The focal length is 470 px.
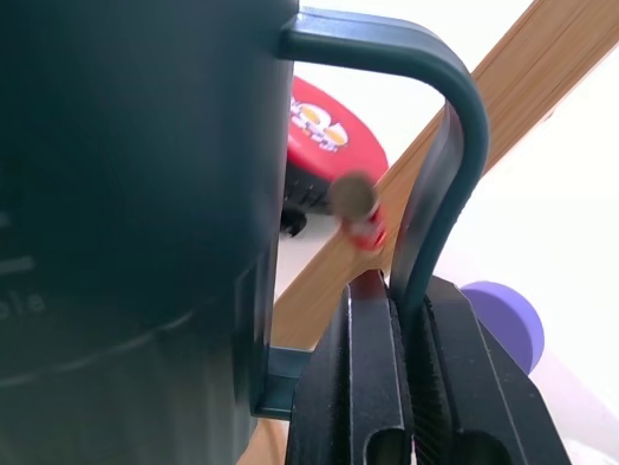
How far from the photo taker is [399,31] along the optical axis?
0.065 metres

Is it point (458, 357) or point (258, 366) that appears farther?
point (258, 366)

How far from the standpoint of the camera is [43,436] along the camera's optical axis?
0.072 meters

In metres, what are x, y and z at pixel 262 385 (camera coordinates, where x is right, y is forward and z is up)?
(-0.011, 0.104, -0.034)

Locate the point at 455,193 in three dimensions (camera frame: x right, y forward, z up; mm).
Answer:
(22, 69, 6)

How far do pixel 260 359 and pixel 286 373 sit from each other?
1.2 cm

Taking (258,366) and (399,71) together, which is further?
(258,366)

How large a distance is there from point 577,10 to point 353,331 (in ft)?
0.392

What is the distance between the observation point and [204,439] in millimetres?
92

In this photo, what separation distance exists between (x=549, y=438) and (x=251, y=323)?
0.169 feet

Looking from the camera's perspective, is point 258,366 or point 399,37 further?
point 258,366

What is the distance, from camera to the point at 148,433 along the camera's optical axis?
0.080 meters

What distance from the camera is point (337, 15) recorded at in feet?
0.216

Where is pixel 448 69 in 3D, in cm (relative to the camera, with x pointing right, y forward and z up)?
(1.9, 6.4, 2.2)

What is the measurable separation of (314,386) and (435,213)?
0.032 metres

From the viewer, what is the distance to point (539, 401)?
0.061 meters

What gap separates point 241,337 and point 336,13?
56 millimetres

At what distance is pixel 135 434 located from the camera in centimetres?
7.9

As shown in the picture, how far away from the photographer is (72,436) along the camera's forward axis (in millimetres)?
73

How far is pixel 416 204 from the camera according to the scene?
0.081 metres
